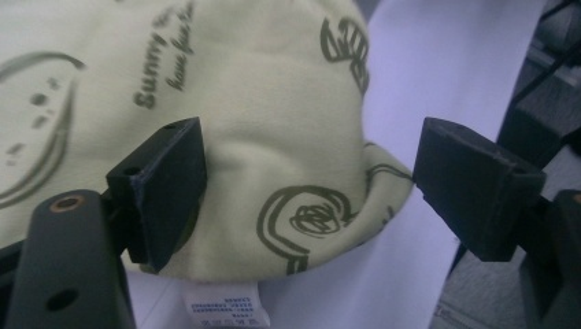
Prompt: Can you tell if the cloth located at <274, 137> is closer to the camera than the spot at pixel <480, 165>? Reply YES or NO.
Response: NO

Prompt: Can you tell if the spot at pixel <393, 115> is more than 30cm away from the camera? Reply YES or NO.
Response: NO

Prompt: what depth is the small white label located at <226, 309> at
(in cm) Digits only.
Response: 11

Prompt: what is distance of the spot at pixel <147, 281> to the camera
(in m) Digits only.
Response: 0.12

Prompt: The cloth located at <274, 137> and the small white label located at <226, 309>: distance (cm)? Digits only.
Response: 7

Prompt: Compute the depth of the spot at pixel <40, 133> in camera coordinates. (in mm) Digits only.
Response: 118

